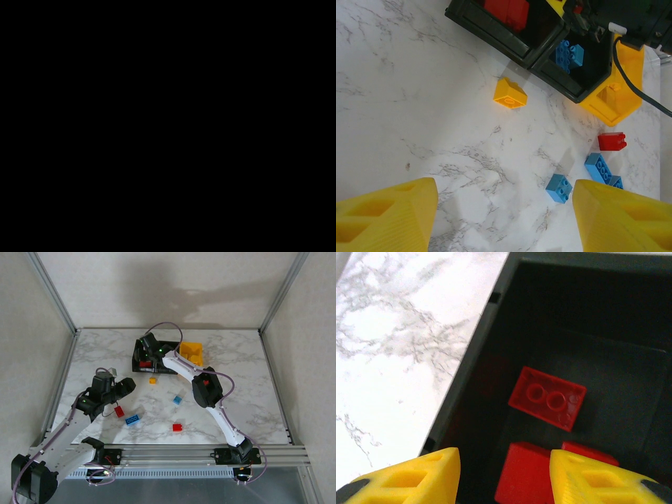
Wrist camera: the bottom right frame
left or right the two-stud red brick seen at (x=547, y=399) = right
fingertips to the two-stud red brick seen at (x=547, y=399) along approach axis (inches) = 2
